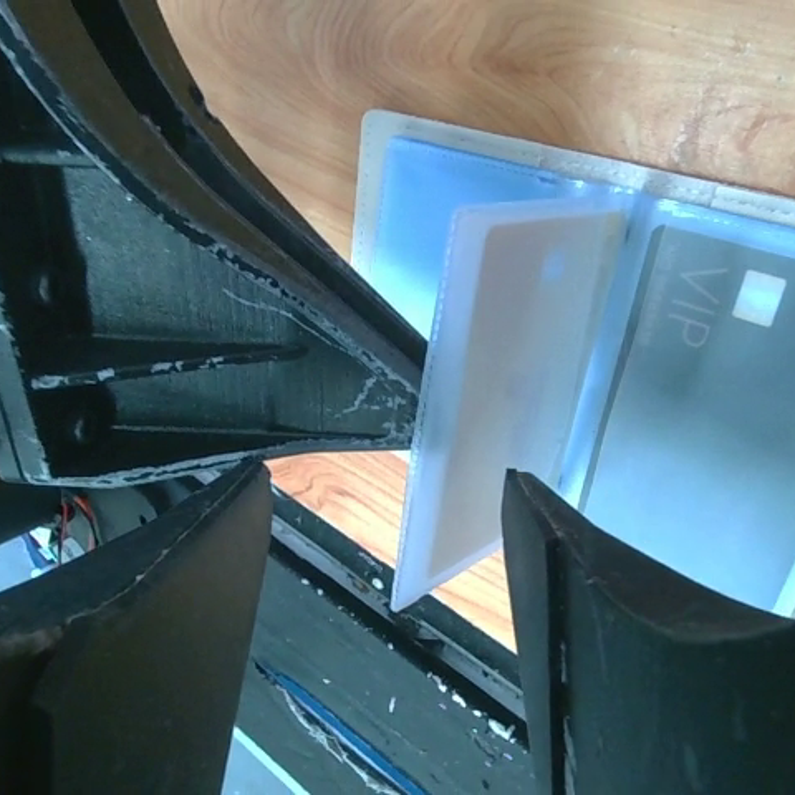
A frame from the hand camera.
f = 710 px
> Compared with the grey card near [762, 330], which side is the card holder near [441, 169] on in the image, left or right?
left
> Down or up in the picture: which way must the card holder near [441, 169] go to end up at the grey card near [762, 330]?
down
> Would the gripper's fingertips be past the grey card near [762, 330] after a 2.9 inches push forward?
yes
